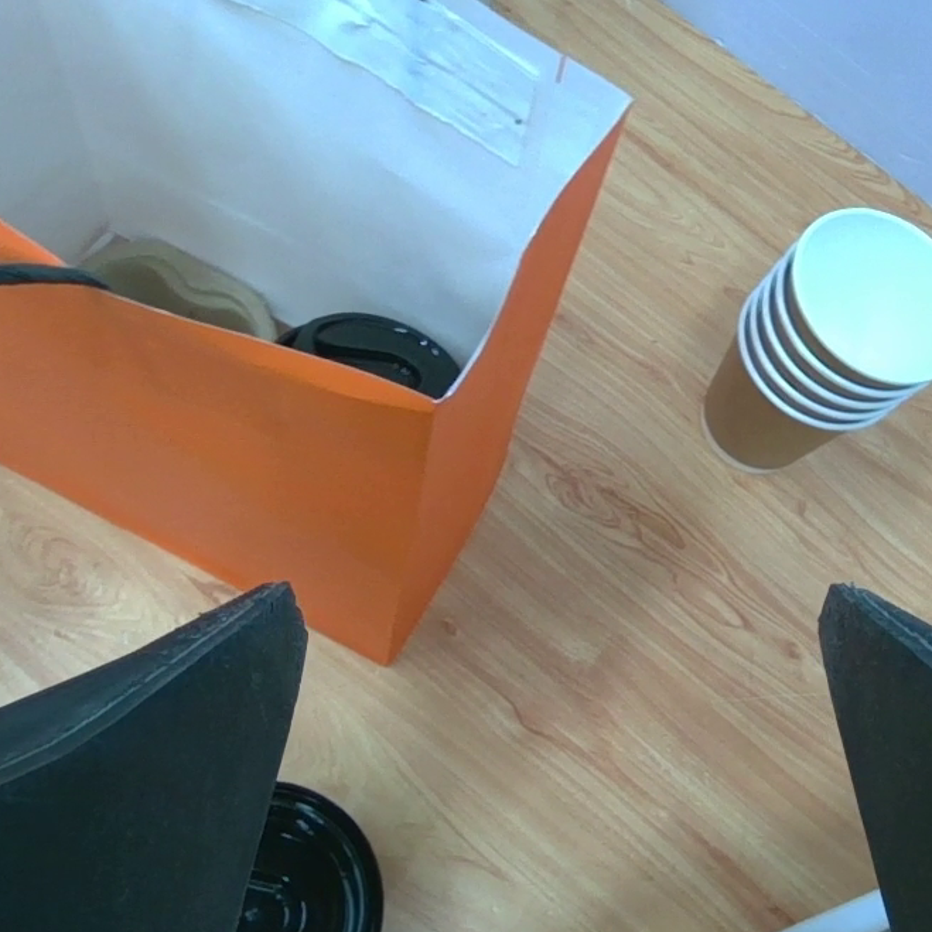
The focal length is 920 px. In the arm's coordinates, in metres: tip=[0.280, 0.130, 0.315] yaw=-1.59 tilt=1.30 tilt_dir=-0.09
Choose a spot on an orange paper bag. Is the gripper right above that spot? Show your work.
Orange paper bag: pixel (355, 143)
Going straight down, the gripper lands at: (409, 796)
Error right in the image ~ -0.048 m
Error up in the image ~ 0.195 m
Image right, in the arm's axes = (cos(yaw), sin(yaw)) = (cos(-1.59), sin(-1.59)) = (-0.019, -1.000)
Image up, in the arm's axes = (-sin(yaw), cos(yaw)) = (1.000, -0.019)
Move = error right * image right + error up * image up = -0.048 * (-0.019, -1.000) + 0.195 * (1.000, -0.019) = (0.196, 0.044) m
New position = tip + move = (0.280, 0.130) + (0.196, 0.044) = (0.476, 0.174) m
Length of the move = sqrt(0.196**2 + 0.044**2) = 0.201 m
Lined up (within 0.02 m)? 0.201 >= 0.02, so no
